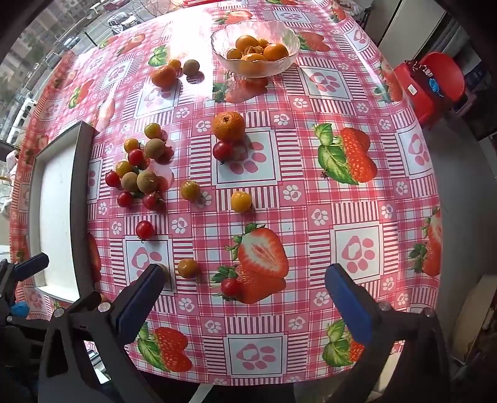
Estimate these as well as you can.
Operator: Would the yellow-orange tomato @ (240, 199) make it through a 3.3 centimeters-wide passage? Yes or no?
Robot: yes
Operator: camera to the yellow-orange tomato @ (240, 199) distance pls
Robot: 18.8 centimeters
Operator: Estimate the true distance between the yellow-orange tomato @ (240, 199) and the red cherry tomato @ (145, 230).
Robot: 11.2 centimeters
